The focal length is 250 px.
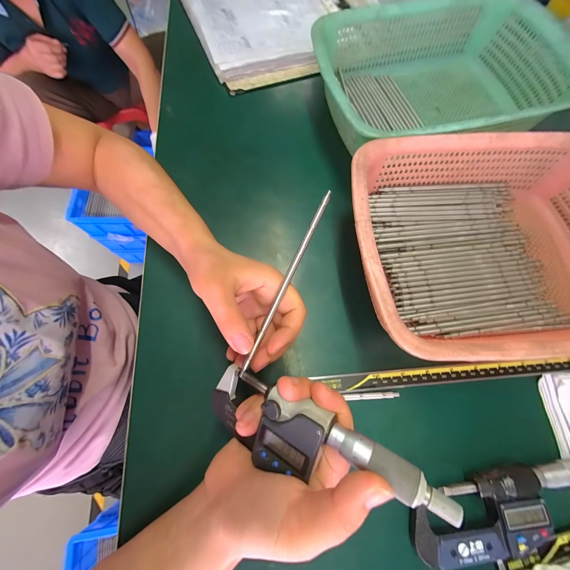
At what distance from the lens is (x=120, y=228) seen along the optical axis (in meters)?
0.79

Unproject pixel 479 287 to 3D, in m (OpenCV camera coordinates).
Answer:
(0.208, 0.002, 0.264)

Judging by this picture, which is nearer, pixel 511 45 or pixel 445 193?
pixel 445 193

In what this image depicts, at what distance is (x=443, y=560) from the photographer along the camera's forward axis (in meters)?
0.19

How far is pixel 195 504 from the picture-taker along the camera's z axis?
16.0 centimetres

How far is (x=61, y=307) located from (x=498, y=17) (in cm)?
62.1

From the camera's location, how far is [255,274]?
19.6cm

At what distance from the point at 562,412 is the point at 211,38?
0.64 meters

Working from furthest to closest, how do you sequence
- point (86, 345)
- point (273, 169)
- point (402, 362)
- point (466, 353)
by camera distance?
point (273, 169)
point (86, 345)
point (402, 362)
point (466, 353)

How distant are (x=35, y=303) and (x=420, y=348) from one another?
0.31 meters

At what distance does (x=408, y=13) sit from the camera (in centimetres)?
32.9

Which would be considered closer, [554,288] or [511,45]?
[554,288]

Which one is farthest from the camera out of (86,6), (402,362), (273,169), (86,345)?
(86,6)

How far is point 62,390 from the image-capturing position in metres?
0.22

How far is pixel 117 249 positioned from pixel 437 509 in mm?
1079

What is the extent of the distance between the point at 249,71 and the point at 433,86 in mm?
283

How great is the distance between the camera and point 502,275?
0.27 metres

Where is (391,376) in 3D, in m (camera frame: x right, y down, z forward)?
(0.105, 0.090, 0.244)

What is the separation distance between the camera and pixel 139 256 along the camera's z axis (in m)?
0.97

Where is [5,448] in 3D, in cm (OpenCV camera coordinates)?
(-19.7, 11.6, 17.4)

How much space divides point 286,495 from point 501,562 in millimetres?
212

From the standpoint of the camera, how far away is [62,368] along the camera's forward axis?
0.22m

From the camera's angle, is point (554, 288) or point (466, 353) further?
point (554, 288)
